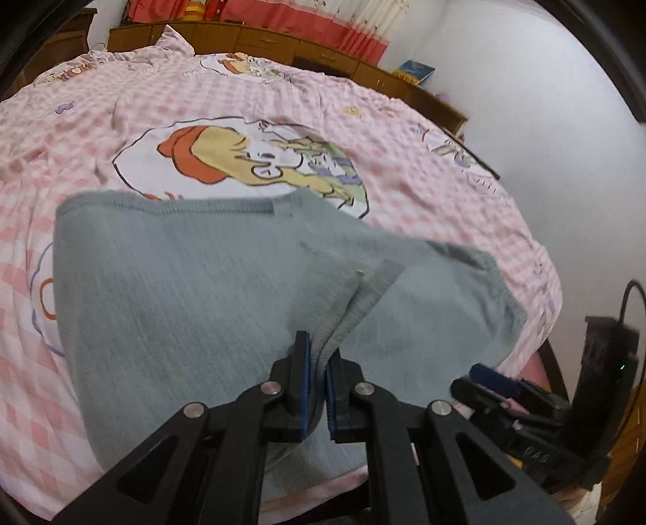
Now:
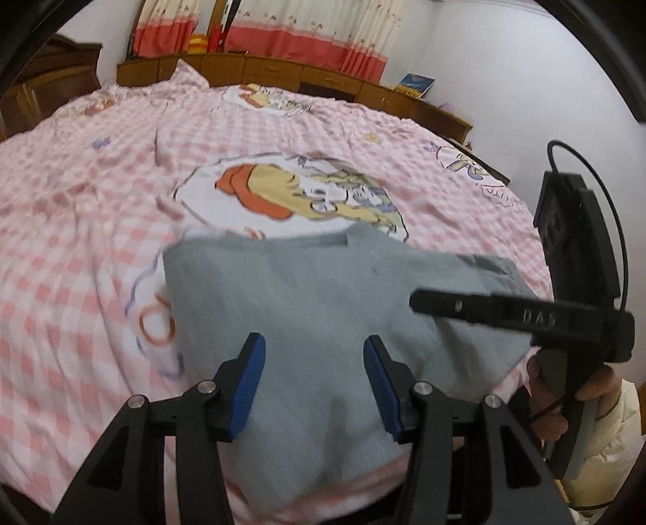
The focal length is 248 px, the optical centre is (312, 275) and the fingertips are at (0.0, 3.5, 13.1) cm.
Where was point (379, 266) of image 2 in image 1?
[314, 242]
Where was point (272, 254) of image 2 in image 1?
[170, 218]
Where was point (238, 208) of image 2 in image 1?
[170, 171]
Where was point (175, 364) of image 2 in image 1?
[62, 342]
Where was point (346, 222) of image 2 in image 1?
[289, 189]
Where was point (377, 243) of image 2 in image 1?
[318, 215]
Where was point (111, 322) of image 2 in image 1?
[18, 293]
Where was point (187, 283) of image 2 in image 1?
[64, 245]
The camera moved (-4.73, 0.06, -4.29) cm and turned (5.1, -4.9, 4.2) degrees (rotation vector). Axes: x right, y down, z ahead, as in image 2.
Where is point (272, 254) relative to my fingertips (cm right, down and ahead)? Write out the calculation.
Match in image 1: (170, 218)
Lens distortion: too large to triangulate
Depth ≈ 18.9 cm
Right of the camera = (x − centre x) × depth / focal length = (272 − 312) × 18.9 / 248 = -3.0 cm
Down from the camera = (y − centre y) × depth / focal length = (254 − 275) × 18.9 / 248 = -1.6 cm
Offset = (right, down, depth) − fingertips = (-3.0, -1.6, 18.9) − (0.0, 3.5, 13.1) = (-3.0, -5.1, 5.8) cm
Would the fingertips close on that exact spot? no
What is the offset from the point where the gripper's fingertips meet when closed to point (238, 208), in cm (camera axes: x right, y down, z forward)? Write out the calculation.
Match in image 1: (170, 171)
Lens distortion: too large to triangulate
Depth ≈ 26.0 cm
Right of the camera ≈ -8.3 cm
Down from the camera ≈ -7.6 cm
Offset = (right, down, depth) − fingertips = (-8.3, -7.6, 26.0) − (0.0, 3.5, 13.1) = (-8.3, -11.1, 12.9) cm
Would the fingertips close on that exact spot? no
